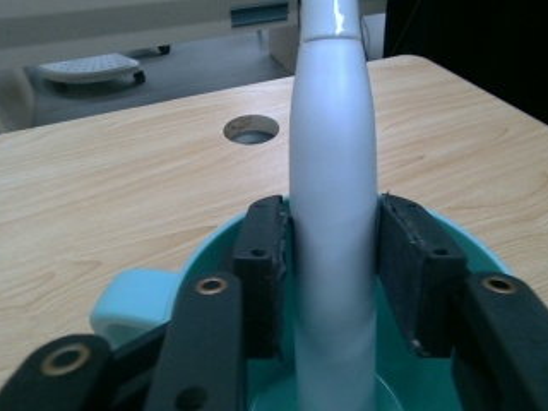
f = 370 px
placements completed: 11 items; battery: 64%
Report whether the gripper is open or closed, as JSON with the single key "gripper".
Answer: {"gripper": "closed"}
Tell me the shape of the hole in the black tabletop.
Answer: The tabletop is light wood-coloured rather than black, and its hole is round.
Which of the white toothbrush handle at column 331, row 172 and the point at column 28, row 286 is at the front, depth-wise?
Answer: The white toothbrush handle at column 331, row 172, I think.
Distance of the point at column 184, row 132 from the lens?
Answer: I'd say 332 millimeters.
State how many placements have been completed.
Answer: 11 items
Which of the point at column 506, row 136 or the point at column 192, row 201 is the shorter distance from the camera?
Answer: It's the point at column 192, row 201.
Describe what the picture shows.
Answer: A black gripper holds a long, smooth, grey-white handle upright over a teal cup on a light wood-patterned table.
